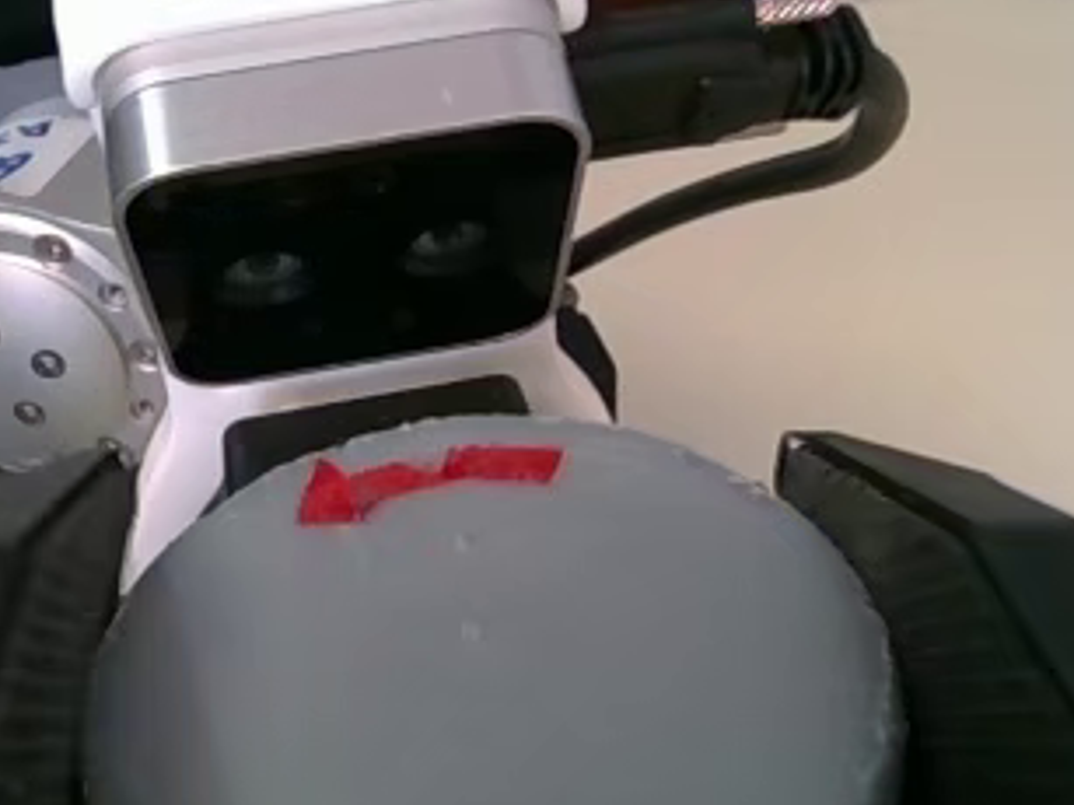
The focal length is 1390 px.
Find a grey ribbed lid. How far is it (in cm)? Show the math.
Pixel: (491, 782)
Opposite edges: (91, 735), (889, 802)
Apparent span = √((889 - 91)² + (802 - 735)²) = 801 px
Physical span ≈ 4.3 cm
Depth = focal length · physical span / apparent span = 1390 · 4.3 / 801 = 7.5 cm
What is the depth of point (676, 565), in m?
0.080
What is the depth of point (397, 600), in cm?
8.0
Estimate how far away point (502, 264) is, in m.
0.132
